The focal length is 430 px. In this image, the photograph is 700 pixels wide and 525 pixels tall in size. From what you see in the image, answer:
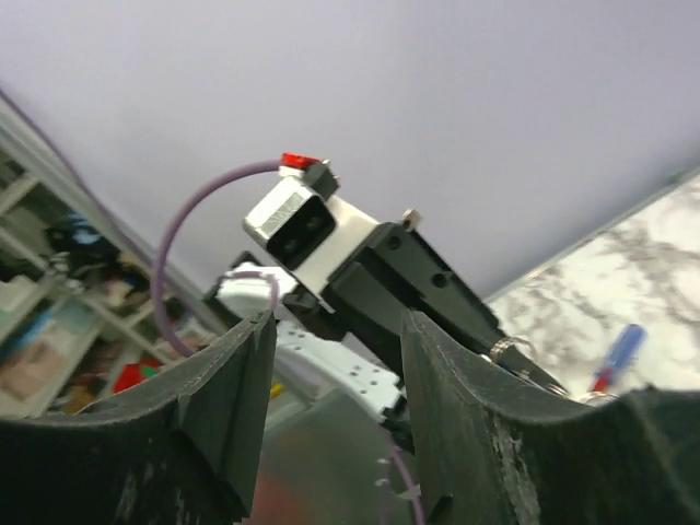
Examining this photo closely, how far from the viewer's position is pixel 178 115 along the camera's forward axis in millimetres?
647

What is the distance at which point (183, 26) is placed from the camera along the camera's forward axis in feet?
1.945

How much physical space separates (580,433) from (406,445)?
1.953 feet

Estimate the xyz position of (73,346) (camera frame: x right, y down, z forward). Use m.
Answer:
(-1.493, 0.430, 2.265)

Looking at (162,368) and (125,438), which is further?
(162,368)

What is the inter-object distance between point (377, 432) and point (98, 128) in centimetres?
67.2

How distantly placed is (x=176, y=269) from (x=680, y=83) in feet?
3.016

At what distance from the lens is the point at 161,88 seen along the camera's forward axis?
2.054 ft

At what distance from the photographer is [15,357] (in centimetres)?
199.1

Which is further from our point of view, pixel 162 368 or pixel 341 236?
pixel 162 368

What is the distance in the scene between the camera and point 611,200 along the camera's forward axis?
80.2 cm

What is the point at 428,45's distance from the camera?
2.098ft

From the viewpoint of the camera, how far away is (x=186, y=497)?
0.073 metres

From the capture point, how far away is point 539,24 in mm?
643

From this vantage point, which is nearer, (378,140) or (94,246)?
(378,140)

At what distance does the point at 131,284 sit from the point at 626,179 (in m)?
2.328

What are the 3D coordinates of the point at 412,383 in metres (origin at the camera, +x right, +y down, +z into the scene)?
(0.017, 0.034, 0.125)

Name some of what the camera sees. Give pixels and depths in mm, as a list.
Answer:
- blue key (618, 356): 578 mm
